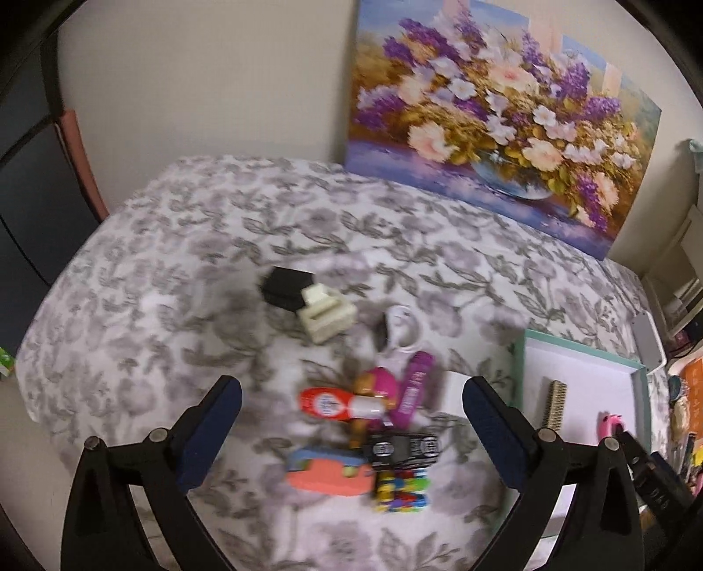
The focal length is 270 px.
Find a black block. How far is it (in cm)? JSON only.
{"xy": [286, 285], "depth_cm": 28.6}
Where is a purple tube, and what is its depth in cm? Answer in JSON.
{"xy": [415, 389], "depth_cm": 24.3}
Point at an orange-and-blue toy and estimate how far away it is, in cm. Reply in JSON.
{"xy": [327, 472], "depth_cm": 18.7}
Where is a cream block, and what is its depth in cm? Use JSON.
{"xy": [327, 318], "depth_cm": 26.3}
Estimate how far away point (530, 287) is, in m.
0.335
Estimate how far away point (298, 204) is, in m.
0.417
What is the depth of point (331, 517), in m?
0.179
